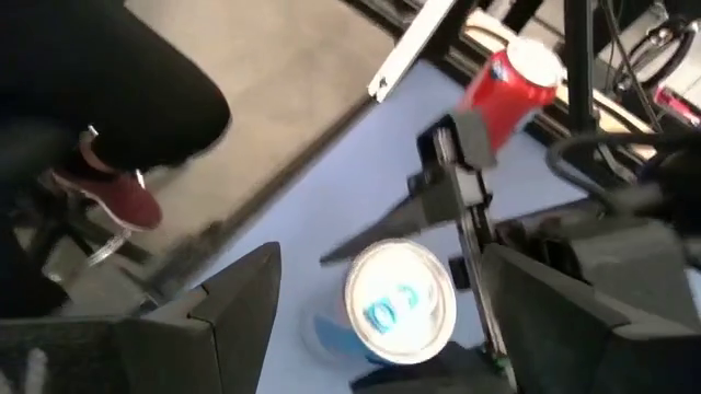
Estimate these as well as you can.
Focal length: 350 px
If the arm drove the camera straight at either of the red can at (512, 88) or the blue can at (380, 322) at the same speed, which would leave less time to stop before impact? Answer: the blue can
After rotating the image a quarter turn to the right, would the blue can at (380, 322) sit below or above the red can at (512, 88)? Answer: above
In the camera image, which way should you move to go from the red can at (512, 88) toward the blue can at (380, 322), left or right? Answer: left
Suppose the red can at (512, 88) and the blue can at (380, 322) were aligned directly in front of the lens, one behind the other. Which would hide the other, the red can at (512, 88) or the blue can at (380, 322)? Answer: the blue can
